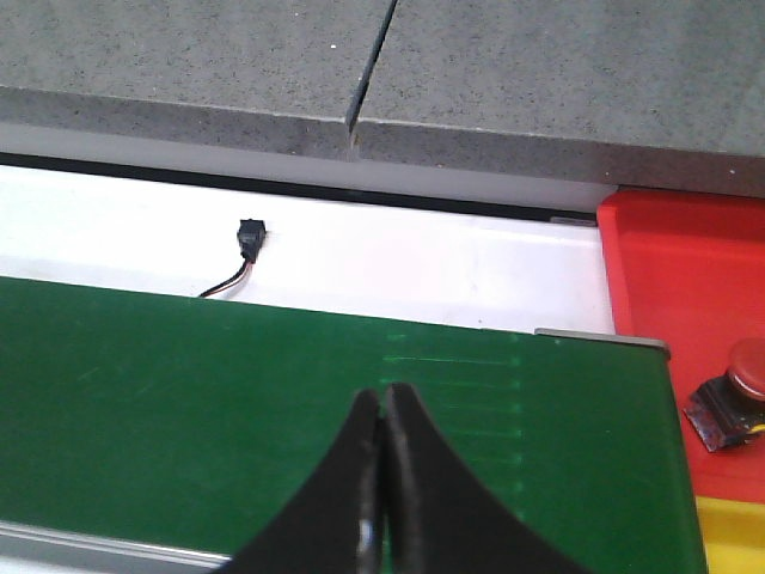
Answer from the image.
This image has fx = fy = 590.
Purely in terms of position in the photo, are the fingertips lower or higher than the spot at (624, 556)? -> higher
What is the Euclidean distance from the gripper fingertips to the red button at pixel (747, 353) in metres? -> 0.308
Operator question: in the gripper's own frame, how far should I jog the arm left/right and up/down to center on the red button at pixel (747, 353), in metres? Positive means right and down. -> 0.208, 0.092
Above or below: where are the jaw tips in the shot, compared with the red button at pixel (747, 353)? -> below
